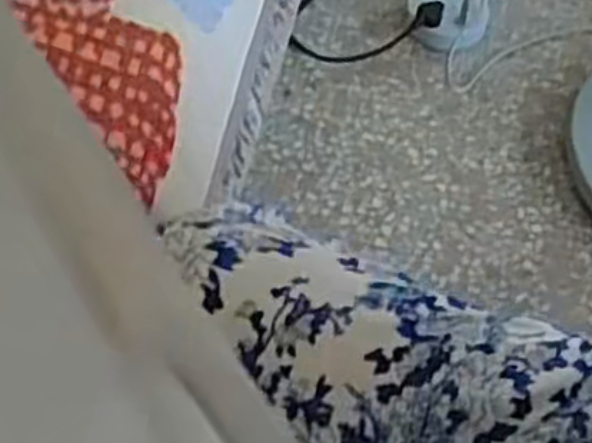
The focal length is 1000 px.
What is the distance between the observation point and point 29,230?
15.96 inches

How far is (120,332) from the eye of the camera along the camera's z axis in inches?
17.22

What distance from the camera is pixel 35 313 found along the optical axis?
415 mm

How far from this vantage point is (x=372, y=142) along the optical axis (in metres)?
1.125

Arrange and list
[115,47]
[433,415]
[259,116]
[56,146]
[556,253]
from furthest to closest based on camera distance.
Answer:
[556,253] > [259,116] > [115,47] > [433,415] > [56,146]

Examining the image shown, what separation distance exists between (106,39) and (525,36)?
2.287 feet

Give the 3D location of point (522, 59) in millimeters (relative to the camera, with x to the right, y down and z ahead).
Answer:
(276, -198, 1186)

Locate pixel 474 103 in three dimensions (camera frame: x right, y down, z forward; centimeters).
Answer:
(20.9, -13.8, 115.1)

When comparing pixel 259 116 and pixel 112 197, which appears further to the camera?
pixel 259 116

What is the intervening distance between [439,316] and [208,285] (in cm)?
12.7

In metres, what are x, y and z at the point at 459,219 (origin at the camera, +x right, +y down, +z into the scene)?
(0.177, -0.002, 1.064)

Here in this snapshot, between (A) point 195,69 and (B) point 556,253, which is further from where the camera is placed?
(B) point 556,253

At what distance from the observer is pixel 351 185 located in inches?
43.09

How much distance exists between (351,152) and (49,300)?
0.727 m

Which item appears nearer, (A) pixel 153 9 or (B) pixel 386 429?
(B) pixel 386 429

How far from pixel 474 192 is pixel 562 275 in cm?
13.2

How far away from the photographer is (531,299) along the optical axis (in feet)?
3.337

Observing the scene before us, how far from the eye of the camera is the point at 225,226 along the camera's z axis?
563 millimetres

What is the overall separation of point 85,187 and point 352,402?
18.7cm

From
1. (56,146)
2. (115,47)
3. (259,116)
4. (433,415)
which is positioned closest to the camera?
(56,146)

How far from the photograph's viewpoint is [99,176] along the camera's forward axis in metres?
0.418

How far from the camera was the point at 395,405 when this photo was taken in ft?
1.694

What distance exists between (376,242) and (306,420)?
1.804 ft
